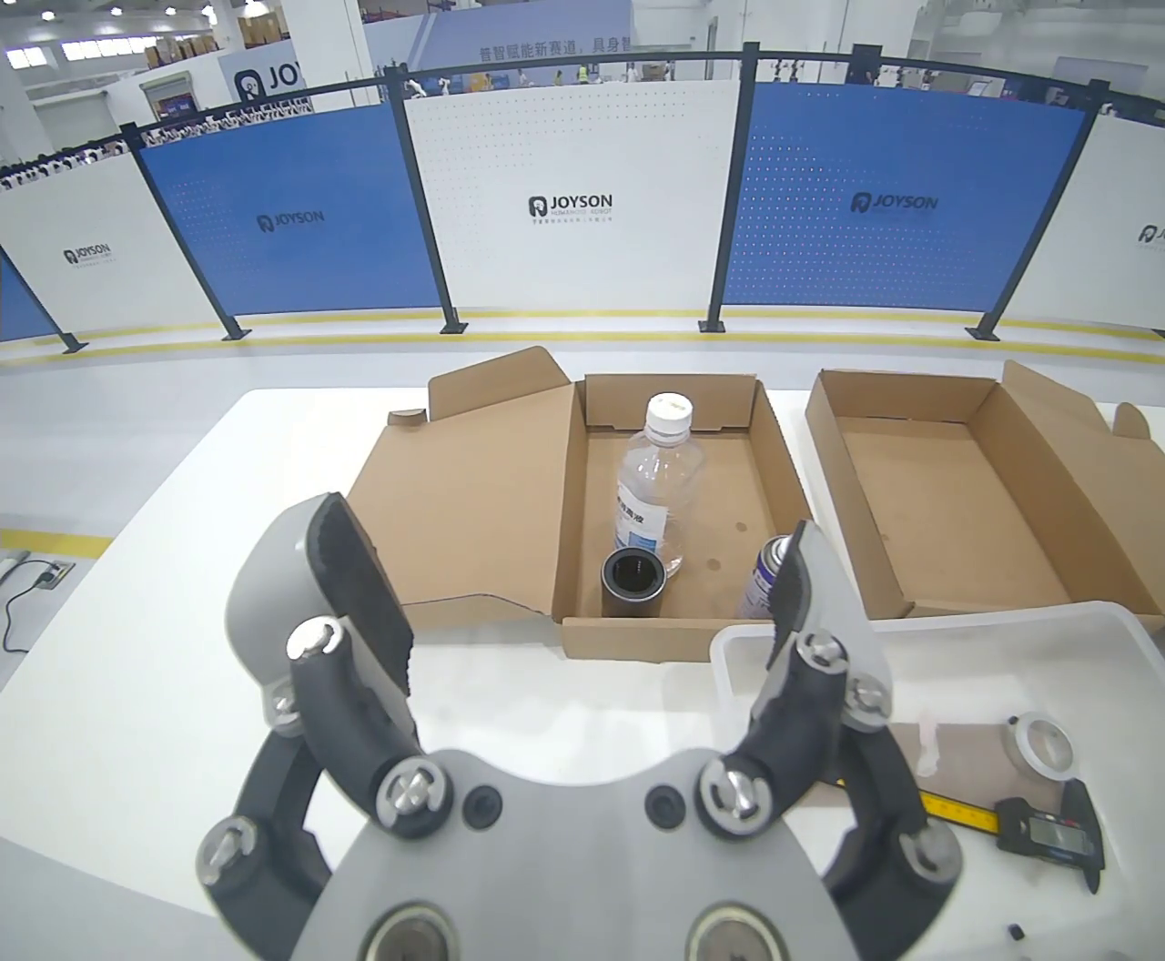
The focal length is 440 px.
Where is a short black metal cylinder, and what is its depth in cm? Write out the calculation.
Location: (632, 581)
Edge pixels: (633, 547), (633, 617)
Span in the image = 617 − 547 = 70 px
Actual span ≈ 5.5 cm
Depth = focal length × actual span / span in the image = 440 × 5.5 / 70 = 34.6 cm
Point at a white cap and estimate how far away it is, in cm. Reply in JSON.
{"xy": [669, 415], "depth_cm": 28.6}
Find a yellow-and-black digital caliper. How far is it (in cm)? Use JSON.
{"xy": [1020, 823], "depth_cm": 25.1}
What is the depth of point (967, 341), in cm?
210.1
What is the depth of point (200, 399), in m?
2.197
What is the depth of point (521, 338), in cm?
236.2
